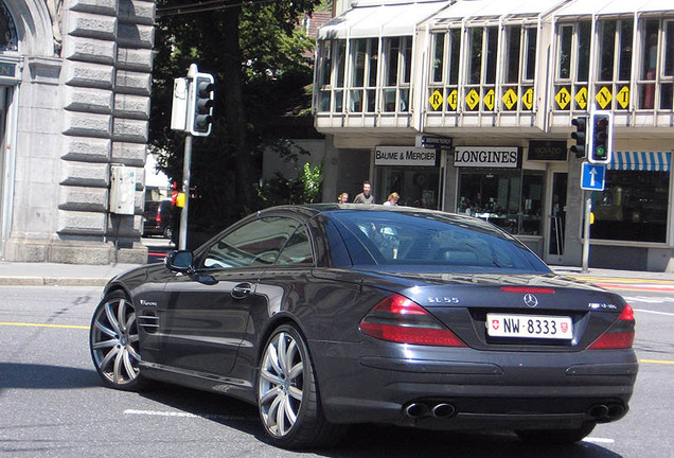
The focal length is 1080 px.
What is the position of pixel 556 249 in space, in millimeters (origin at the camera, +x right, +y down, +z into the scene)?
(6903, 649, 34000)

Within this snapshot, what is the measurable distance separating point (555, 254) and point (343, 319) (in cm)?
2923

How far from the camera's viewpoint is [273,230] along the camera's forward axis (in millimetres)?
6840

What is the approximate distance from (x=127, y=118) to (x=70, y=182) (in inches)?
68.0

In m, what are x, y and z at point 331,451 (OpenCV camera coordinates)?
(-0.03, 1.23, 6.02)

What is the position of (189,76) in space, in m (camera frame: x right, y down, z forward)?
(-2.45, -2.52, 17.97)

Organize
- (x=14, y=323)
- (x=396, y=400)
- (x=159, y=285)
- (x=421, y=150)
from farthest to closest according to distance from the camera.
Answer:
1. (x=421, y=150)
2. (x=14, y=323)
3. (x=159, y=285)
4. (x=396, y=400)

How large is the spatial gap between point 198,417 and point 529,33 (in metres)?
27.5

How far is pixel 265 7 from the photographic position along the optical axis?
127 ft

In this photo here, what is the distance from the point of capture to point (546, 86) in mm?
32250

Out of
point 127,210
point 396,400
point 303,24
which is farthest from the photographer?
point 303,24

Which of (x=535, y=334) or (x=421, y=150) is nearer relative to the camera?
(x=535, y=334)

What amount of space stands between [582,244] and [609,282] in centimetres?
849

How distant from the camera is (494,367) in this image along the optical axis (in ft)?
17.6

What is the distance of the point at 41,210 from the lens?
20.4 meters

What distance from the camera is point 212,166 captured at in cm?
3547

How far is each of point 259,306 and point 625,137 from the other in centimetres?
2682

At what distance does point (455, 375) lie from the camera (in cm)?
532

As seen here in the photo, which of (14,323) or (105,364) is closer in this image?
(105,364)

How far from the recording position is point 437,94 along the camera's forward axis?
34906 mm

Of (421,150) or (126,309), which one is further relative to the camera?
(421,150)

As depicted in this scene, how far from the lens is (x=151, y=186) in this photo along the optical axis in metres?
63.0

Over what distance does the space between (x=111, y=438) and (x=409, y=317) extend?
6.41 ft
